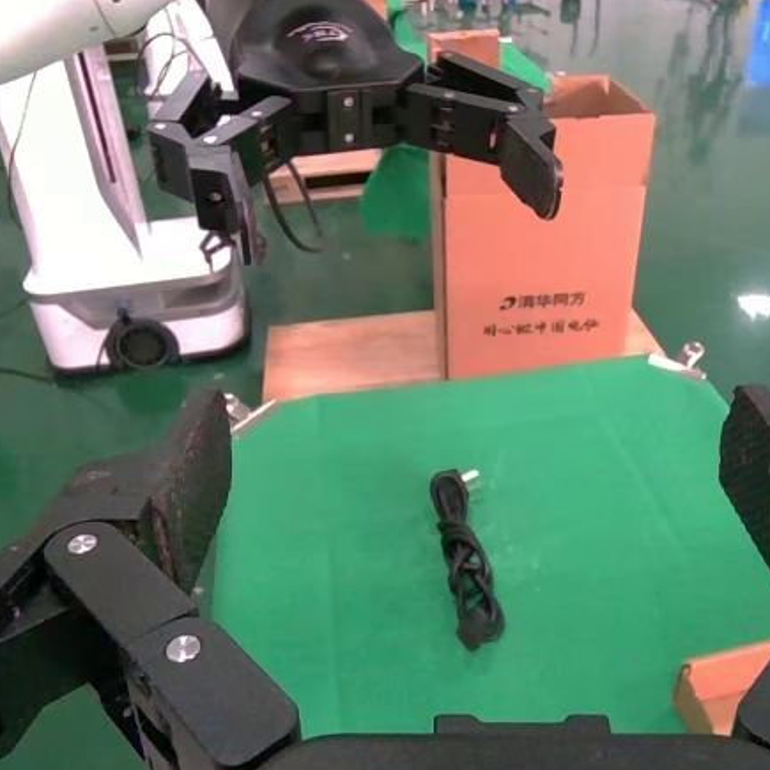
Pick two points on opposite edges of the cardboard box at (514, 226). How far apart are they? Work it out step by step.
True size ≈ 42.4 cm
Opposite edges: (435, 228), (642, 225)
Size in pixels = √((642 - 435)² + (228 - 225)²) = 207 px
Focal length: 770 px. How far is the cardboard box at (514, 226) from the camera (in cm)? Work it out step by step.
Depth = focal length · true size / size in pixels = 770 · 42.4 / 207 = 157.7 cm
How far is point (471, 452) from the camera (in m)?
0.871
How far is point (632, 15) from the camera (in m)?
5.251
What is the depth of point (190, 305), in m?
2.222
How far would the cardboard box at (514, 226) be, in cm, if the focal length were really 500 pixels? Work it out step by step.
Depth = focal length · true size / size in pixels = 500 · 42.4 / 207 = 102.4 cm
